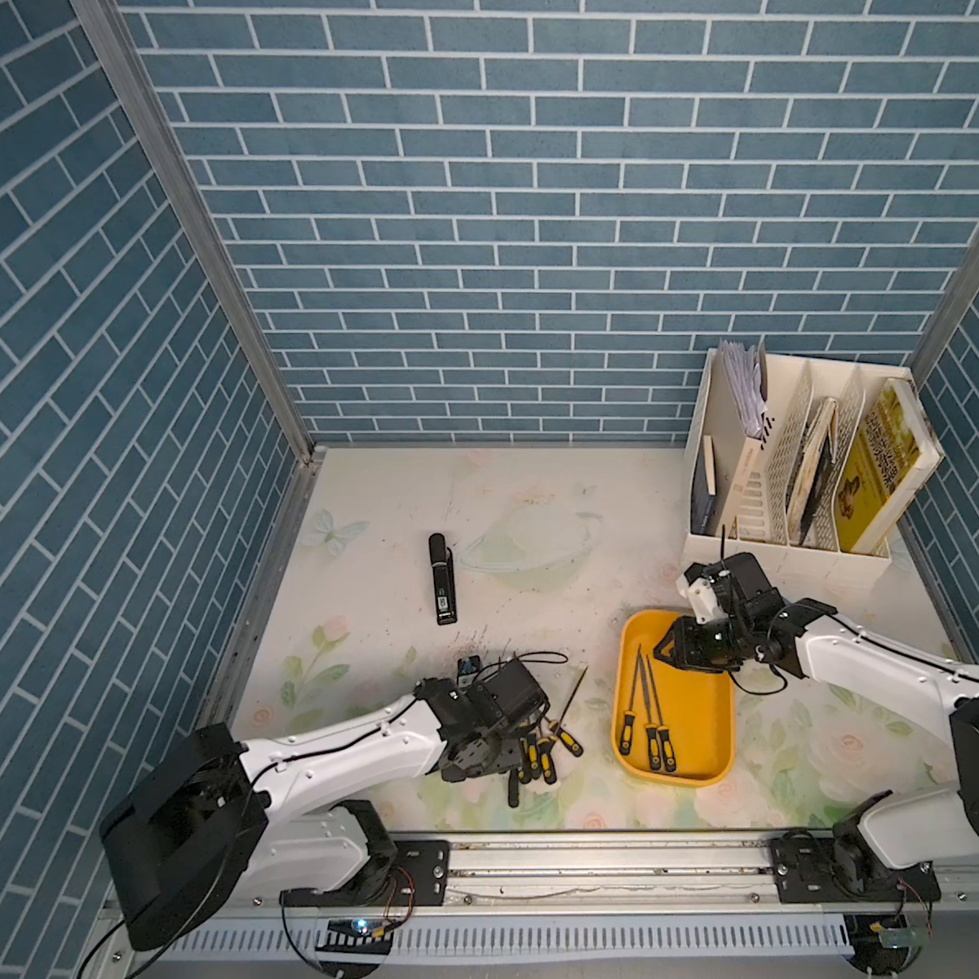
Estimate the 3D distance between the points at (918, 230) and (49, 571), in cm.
124.4
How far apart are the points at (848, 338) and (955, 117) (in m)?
0.35
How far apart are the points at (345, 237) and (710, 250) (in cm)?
57.2
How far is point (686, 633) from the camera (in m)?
0.79
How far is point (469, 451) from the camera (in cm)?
123.0
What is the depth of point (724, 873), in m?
0.77
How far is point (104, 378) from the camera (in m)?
0.73
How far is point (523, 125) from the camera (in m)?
0.81
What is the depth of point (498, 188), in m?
0.88
